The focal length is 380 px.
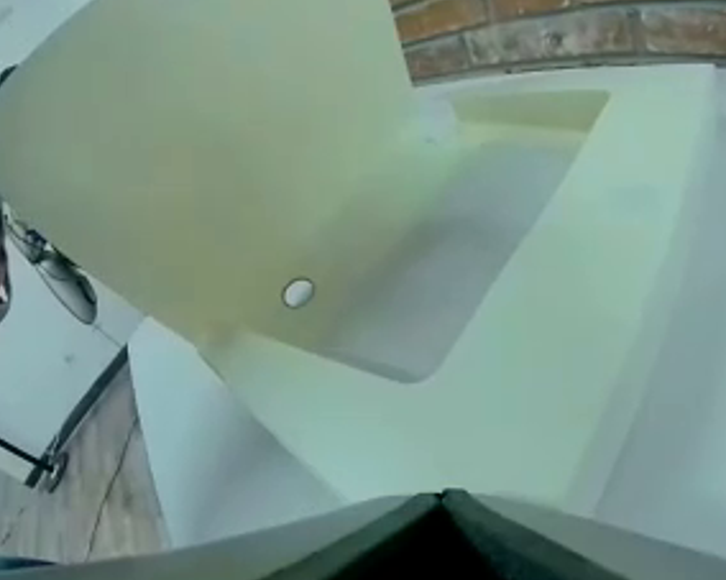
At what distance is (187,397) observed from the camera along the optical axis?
0.35 m

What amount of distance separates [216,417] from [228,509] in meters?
0.09

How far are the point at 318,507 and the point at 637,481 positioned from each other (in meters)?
0.16

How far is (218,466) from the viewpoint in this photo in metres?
0.27

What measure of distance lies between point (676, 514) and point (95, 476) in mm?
2692

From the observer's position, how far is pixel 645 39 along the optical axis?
0.30m

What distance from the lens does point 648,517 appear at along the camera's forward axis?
0.359 feet

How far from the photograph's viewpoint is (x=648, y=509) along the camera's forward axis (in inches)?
4.37

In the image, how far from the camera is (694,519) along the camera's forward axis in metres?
0.10

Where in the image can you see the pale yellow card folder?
[517, 292]

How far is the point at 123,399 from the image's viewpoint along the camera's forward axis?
7.452ft

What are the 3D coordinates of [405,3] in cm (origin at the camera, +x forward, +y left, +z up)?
(50.9, -4.7, 42.7)

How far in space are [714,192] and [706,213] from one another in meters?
0.02

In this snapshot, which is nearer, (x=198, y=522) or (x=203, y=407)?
(x=198, y=522)

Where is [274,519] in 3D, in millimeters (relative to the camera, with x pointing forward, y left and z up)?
(212, 56, -135)

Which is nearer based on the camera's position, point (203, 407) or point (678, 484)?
point (678, 484)

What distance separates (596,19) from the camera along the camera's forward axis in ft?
1.07
